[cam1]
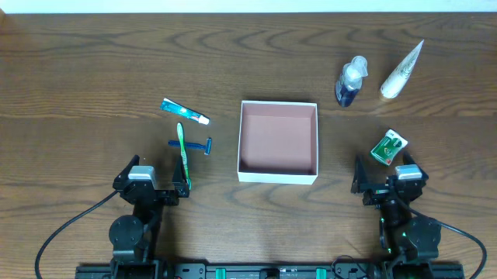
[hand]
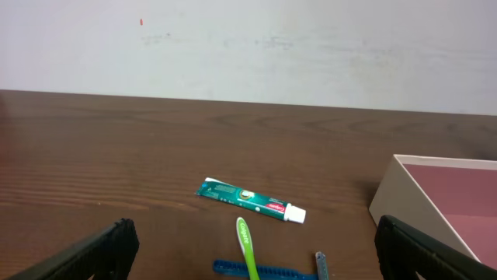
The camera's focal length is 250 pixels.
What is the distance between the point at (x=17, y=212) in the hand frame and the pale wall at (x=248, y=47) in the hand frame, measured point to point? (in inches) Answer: About 18.6 inches apart.
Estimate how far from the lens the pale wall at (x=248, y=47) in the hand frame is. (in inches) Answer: About 21.6 inches.
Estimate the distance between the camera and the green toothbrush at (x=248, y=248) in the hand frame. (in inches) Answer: Roughly 10.2 inches.
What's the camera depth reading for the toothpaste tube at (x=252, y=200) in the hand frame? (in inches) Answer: 12.5 inches.
